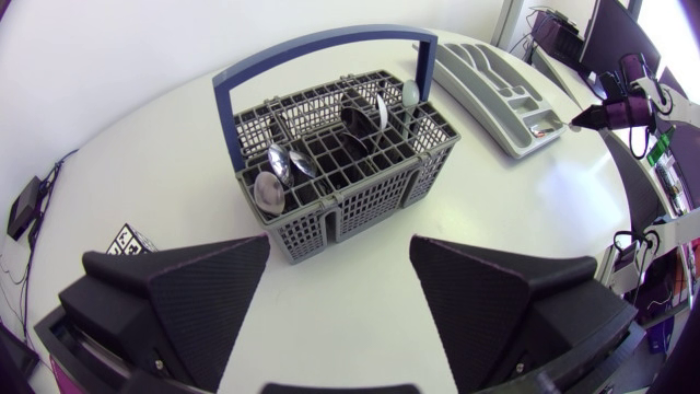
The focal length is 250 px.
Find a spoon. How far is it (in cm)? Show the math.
Pixel: (268, 193)
Edge pixels: (269, 172), (269, 212)
Apparent span = 212 - 172 = 40 px
True span ~ 3.0 cm
Depth = focal length * true span / apparent span = 250 * 3.0 / 40 = 18.8 cm
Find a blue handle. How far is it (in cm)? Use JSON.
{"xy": [307, 44], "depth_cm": 14.8}
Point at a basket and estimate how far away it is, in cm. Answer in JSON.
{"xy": [365, 186], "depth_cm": 20.6}
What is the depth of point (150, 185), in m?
0.336
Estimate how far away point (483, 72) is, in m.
0.549
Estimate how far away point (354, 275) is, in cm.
27.3
